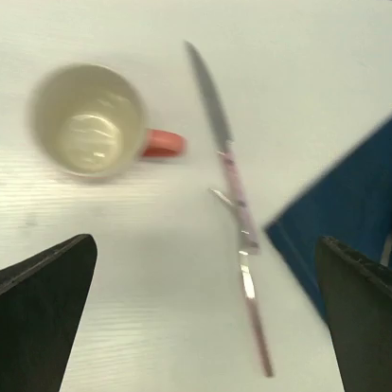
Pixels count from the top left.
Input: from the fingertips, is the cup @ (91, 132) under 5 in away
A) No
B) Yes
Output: A
